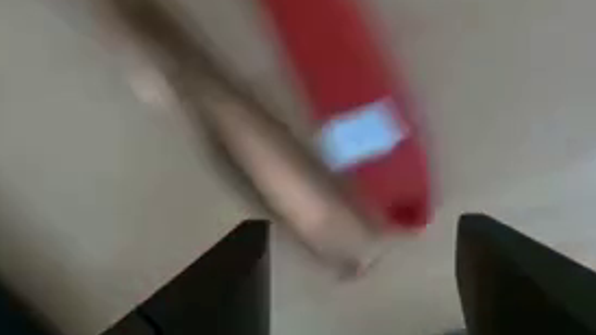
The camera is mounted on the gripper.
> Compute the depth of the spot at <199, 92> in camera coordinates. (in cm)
I'd say 13.1 centimeters.
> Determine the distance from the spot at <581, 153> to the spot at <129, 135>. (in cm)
About 9.0 centimeters apart.
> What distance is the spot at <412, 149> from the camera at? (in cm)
Approximately 13.7 centimeters.
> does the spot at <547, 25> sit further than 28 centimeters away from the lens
No.
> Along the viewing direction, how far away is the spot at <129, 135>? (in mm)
Somewhere near 138 millimeters.
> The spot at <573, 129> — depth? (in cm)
13.7 centimeters, roughly.
